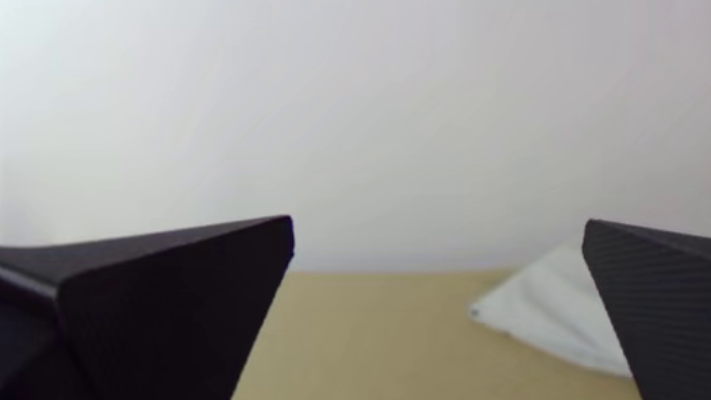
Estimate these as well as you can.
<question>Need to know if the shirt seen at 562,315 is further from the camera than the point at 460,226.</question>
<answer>no</answer>
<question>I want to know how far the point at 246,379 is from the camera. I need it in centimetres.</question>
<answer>39.0 centimetres</answer>
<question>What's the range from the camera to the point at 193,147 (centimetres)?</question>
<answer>70.0 centimetres</answer>
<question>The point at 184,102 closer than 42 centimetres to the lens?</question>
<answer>no</answer>
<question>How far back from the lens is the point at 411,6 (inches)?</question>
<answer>21.5 inches</answer>
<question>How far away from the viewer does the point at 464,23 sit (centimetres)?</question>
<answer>53.2 centimetres</answer>
